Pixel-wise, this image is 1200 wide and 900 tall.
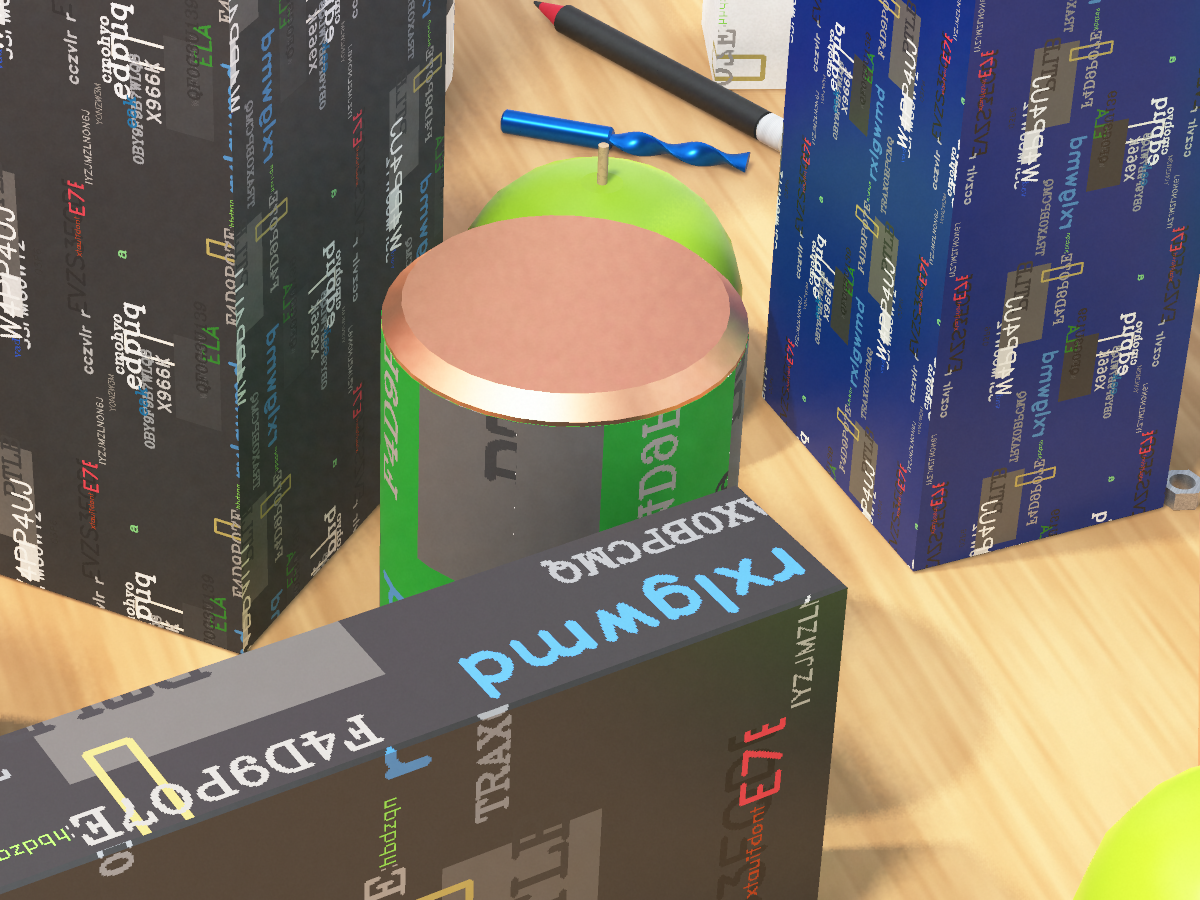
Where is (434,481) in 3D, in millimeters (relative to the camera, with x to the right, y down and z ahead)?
(-33, 6, 726)

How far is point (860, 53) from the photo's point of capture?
2.672 ft

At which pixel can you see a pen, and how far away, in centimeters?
(666,73), 102.2 centimeters

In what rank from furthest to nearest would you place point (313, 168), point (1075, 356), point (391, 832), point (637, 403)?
1. point (1075, 356)
2. point (313, 168)
3. point (637, 403)
4. point (391, 832)

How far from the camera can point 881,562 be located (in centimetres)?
85.0

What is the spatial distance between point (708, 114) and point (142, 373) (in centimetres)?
28.1

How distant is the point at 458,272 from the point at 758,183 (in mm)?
260

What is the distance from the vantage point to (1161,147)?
2.647 ft

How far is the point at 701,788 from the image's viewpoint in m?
0.691

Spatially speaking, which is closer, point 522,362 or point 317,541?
point 522,362

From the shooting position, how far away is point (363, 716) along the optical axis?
646 millimetres

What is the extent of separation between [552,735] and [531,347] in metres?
0.093

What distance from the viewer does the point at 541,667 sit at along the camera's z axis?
2.164ft

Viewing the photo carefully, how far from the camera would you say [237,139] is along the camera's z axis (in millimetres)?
738

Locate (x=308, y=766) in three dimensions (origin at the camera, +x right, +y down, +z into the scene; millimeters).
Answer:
(-51, 55, 635)

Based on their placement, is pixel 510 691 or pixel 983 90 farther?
pixel 983 90

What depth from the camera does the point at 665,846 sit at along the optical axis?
0.694m

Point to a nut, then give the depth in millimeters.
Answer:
(1182, 490), 870 millimeters

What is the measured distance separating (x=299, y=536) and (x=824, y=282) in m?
0.138
